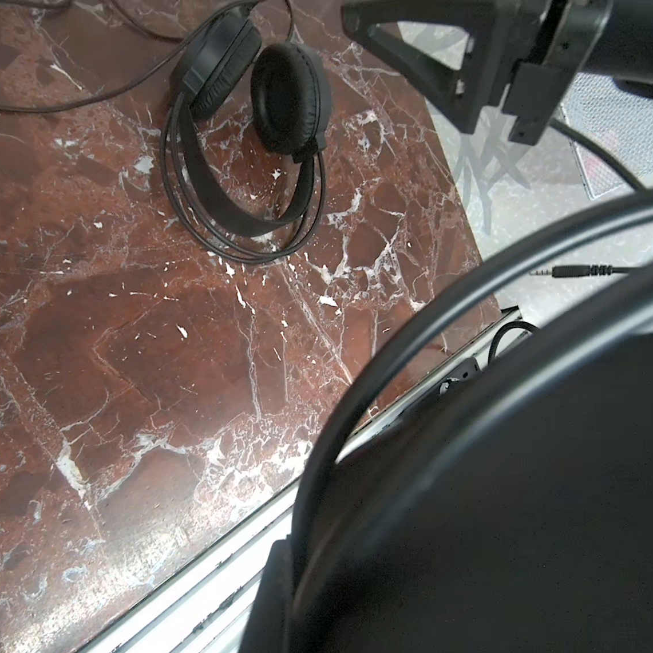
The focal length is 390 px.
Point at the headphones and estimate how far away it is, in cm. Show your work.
Position in the image: (291, 91)
Endpoints: (163, 128), (324, 139)
Span in the image = √((324 − 163)² + (139 − 128)²) = 161 px
True span ≈ 17.1 cm
Depth = focal length × true span / span in the image = 390 × 17.1 / 161 = 41.4 cm
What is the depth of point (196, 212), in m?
0.40
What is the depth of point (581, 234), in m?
0.07
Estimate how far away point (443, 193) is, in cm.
69.2
